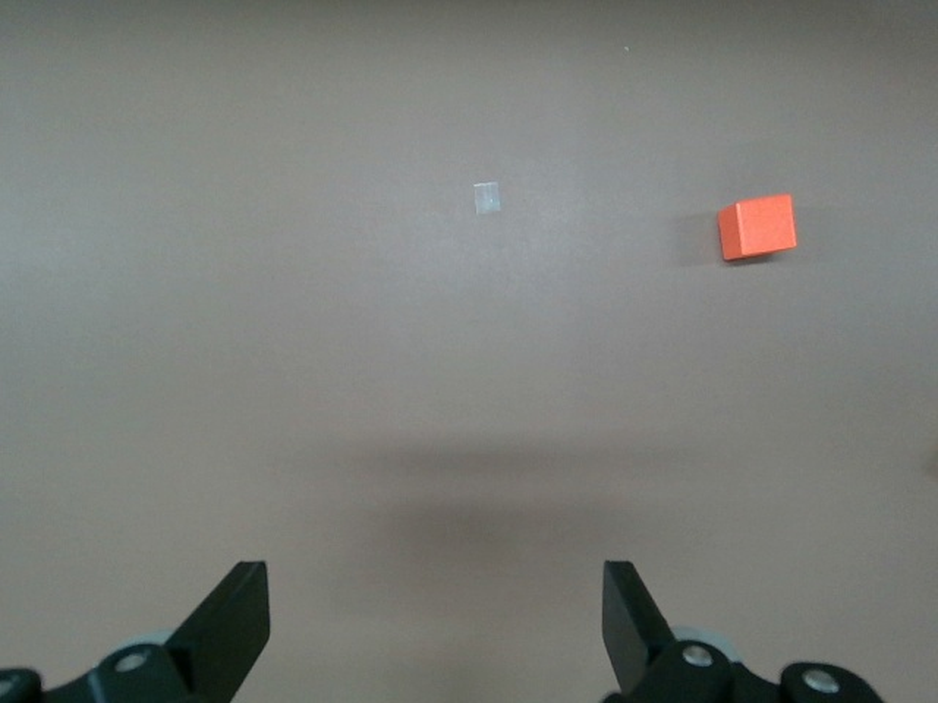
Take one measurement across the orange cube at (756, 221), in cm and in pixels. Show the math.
Real size ≈ 4.9 cm
Opposite edges: (753, 200), (762, 253)
Size in the image = √((762 − 753)² + (253 − 200)²) = 54 px
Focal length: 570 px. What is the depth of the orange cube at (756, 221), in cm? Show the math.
Distance from the camera = focal length × real size / size in the image = 570 × 4.9 / 54 = 51.7 cm
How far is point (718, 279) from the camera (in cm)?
55.9
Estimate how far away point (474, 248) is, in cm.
57.2
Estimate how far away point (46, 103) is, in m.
0.59
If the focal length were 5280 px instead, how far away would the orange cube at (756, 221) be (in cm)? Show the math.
Distance from the camera = focal length × real size / size in the image = 5280 × 4.9 / 54 = 479.1 cm
